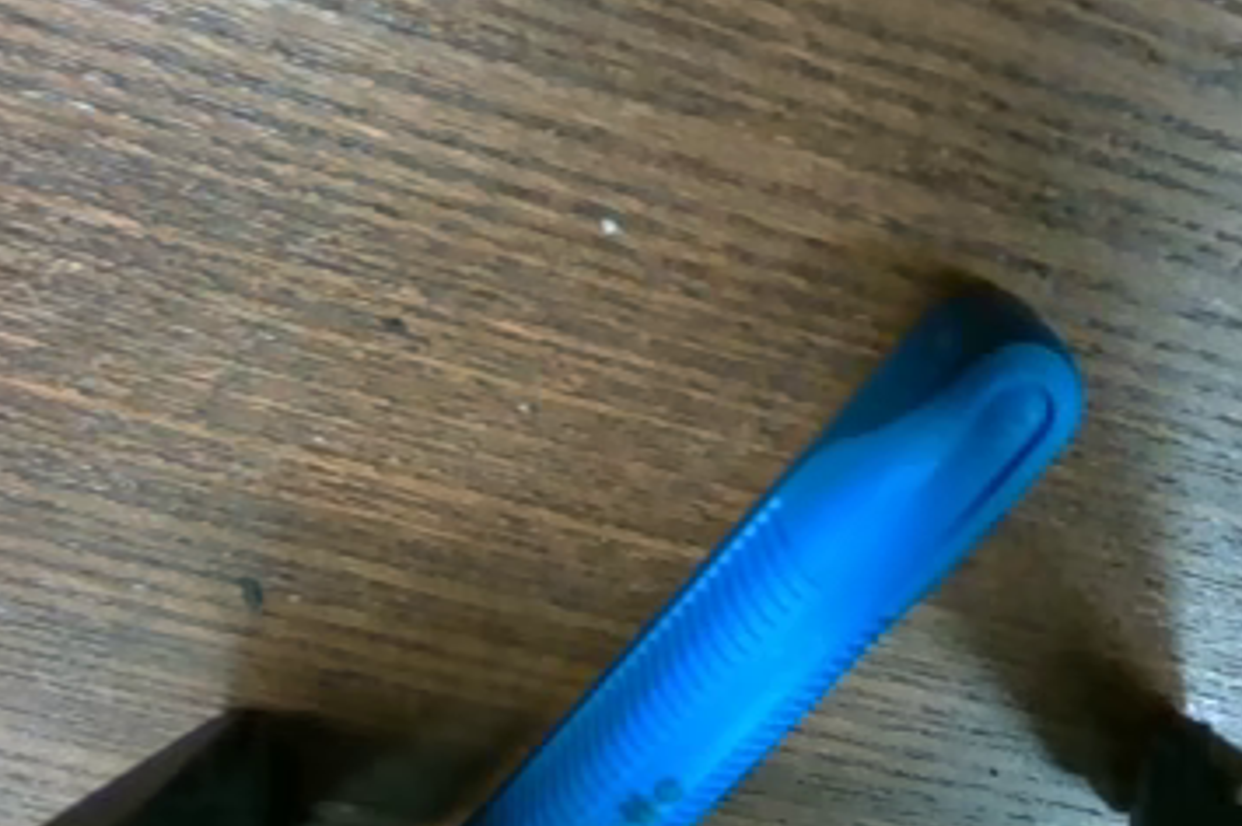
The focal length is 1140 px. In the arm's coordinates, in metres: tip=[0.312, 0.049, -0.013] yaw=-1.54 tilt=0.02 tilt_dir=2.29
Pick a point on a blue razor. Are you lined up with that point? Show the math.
Blue razor: pixel (963, 418)
Where the gripper would land: (700, 757)
Error right in the image ≈ 0.016 m
Error up in the image ≈ 0.040 m
Image right, in the arm's axes = (cos(yaw), sin(yaw)) = (cos(-1.54), sin(-1.54)) = (0.031, -1.000)
Image up, in the arm's axes = (-sin(yaw), cos(yaw)) = (1.000, 0.031)
Move = error right * image right + error up * image up = 0.016 * (0.031, -1.000) + 0.040 * (1.000, 0.031) = (0.040, -0.015) m
Goal = tip + move = (0.312, 0.049) + (0.040, -0.015) = (0.352, 0.034) m
Length of the move = sqrt(0.040^2 + (-0.015)^2) = 0.043 m
Lined up (within 0.02 m)? 0.043 >= 0.02, so no
